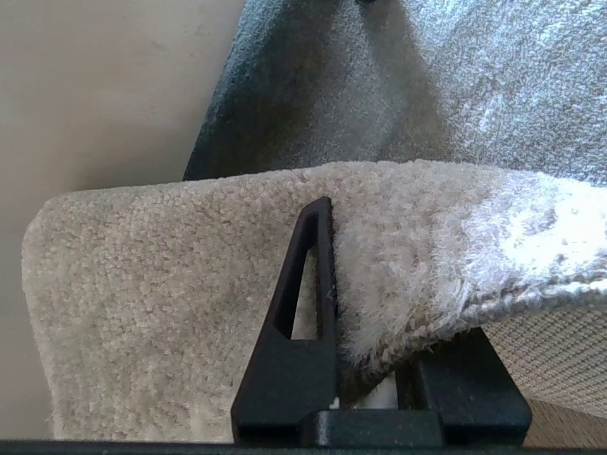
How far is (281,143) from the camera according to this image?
451 millimetres

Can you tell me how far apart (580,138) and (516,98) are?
51mm

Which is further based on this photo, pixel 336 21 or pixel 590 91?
pixel 336 21

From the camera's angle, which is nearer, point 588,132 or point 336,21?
point 588,132

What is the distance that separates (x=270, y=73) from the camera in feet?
1.506

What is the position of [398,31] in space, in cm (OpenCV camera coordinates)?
(8.3, -17.1, 34.6)

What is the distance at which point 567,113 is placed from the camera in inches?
10.37

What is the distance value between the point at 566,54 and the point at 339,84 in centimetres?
19.5

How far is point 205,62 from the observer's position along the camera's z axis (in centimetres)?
24.9

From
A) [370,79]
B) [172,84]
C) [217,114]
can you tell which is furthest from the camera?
[217,114]

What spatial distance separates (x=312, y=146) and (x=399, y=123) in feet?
0.338

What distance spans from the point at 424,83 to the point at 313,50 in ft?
0.453

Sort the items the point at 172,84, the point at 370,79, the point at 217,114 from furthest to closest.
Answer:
the point at 217,114 → the point at 370,79 → the point at 172,84

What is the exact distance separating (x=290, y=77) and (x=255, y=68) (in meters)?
0.062

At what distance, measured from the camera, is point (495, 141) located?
0.294 m

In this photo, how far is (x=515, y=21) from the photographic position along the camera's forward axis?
27.9 centimetres

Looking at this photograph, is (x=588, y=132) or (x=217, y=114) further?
(x=217, y=114)

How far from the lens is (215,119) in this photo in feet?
1.723

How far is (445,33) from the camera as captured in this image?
31.5 cm

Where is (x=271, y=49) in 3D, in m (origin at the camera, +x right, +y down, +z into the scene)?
(-0.034, -0.201, 0.458)

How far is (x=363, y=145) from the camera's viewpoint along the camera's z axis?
37.4cm

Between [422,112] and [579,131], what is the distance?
0.117m

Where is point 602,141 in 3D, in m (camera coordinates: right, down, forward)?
(0.199, -0.057, 0.254)
